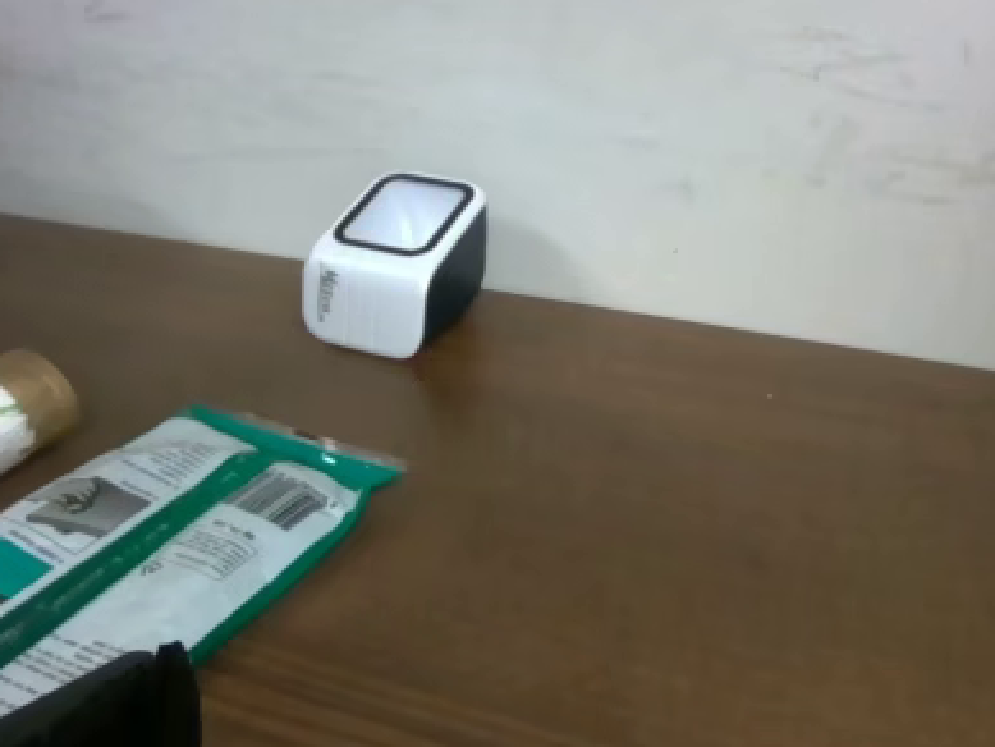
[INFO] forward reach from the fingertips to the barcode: 250mm
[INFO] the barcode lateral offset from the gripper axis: Left 141mm
